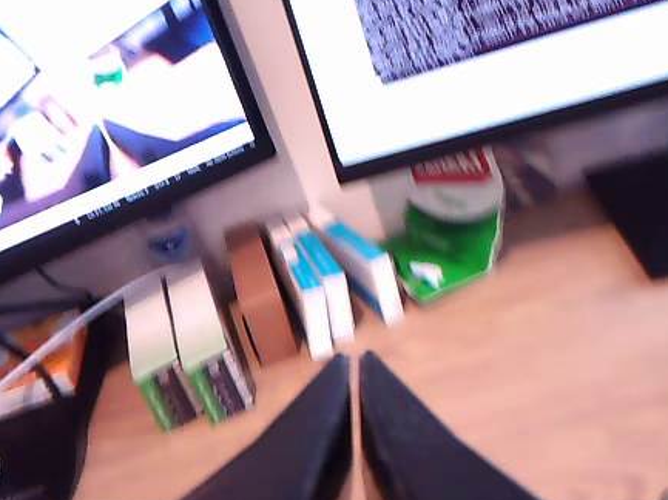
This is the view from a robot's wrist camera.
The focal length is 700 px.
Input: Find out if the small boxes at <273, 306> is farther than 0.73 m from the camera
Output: No.
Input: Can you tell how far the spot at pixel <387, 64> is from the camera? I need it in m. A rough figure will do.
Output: Approximately 0.45 m.
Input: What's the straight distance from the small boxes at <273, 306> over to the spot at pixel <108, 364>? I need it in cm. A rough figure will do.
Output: Approximately 18 cm.
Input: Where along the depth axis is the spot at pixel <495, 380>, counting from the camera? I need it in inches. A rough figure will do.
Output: Approximately 17 in.
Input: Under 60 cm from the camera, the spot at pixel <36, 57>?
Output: Yes.
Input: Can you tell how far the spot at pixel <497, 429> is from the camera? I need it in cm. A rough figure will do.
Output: Approximately 39 cm.
